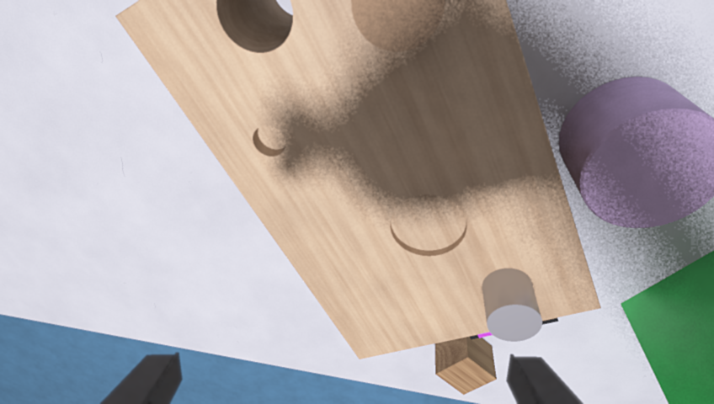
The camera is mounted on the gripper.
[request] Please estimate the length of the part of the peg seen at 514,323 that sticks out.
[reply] about 0.024 m
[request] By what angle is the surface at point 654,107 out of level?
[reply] about 88 degrees
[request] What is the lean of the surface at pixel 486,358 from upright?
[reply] about 0 degrees
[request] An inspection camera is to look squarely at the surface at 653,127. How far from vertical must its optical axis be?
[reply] about 0 degrees
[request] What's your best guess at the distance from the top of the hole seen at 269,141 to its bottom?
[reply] about 0.007 m
